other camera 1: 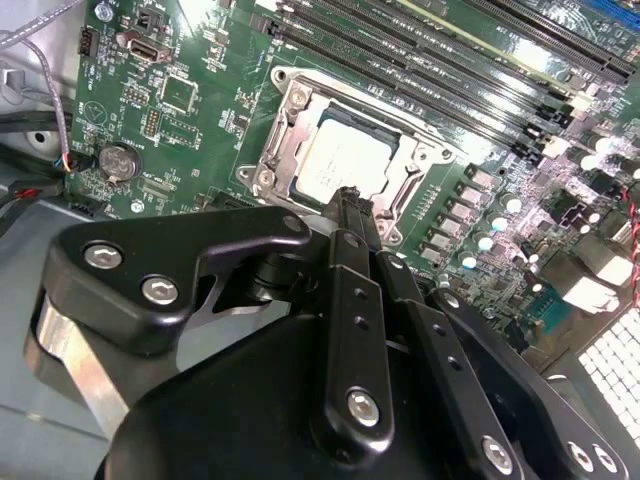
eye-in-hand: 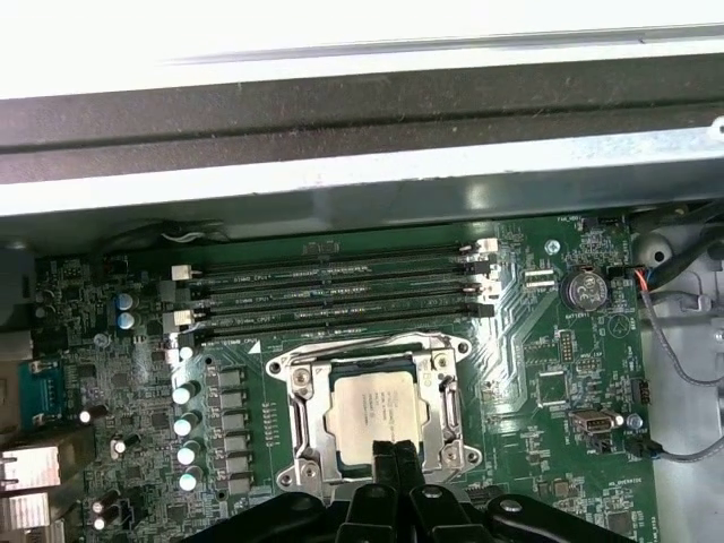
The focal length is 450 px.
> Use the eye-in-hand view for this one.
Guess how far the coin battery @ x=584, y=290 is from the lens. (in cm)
22.6 centimetres
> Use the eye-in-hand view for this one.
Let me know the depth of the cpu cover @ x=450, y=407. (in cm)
22.0 centimetres
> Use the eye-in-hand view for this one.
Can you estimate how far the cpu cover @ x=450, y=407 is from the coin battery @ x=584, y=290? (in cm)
9.0 centimetres
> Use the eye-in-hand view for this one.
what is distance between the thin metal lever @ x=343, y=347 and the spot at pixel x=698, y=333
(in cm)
20.1 centimetres
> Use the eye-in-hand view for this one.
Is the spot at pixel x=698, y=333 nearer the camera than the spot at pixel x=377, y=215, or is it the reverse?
the spot at pixel x=377, y=215
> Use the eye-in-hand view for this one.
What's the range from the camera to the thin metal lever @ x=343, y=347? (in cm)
22.0 centimetres
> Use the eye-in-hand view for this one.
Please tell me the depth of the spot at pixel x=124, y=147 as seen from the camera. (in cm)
7.3 centimetres
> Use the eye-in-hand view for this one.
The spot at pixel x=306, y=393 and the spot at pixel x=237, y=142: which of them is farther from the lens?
the spot at pixel x=306, y=393
